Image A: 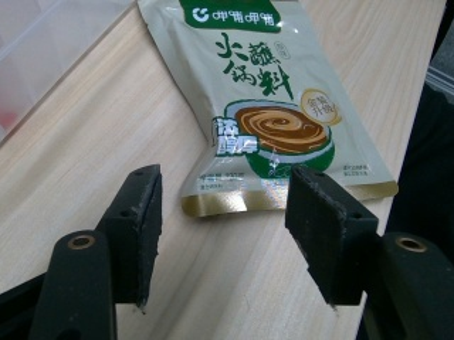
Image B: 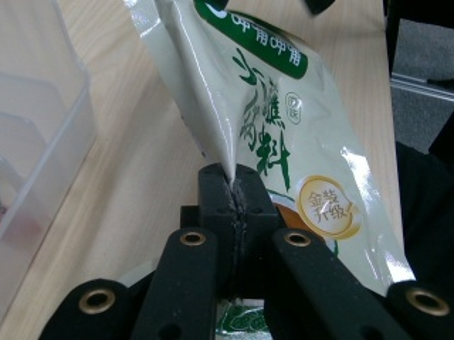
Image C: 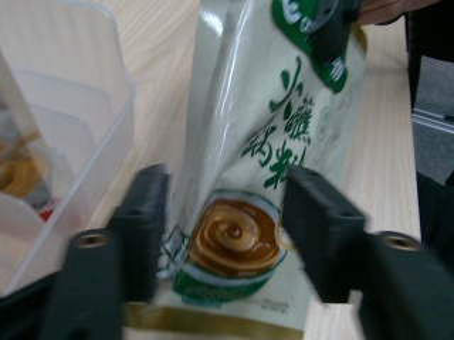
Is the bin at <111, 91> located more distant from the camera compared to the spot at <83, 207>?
Yes
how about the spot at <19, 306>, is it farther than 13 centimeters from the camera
No
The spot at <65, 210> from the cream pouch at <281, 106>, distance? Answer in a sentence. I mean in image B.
The distance is about 14.2 centimeters.
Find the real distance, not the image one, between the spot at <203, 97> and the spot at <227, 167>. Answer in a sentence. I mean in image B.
They're about 2.4 centimeters apart.
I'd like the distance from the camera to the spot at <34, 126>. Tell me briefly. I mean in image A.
Close to 16.1 centimeters.
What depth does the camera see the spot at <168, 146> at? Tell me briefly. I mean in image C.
23.7 centimeters.
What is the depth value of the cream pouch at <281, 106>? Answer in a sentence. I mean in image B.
The cream pouch at <281, 106> sits about 15.9 centimeters away.
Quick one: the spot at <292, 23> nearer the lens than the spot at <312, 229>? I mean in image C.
No
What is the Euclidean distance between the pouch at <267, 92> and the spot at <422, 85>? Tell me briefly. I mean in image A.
Looks like 12.7 centimeters.
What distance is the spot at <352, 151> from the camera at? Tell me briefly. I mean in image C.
Somewhere near 25.4 centimeters.
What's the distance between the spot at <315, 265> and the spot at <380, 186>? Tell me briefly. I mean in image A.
Around 11.6 centimeters, point to point.
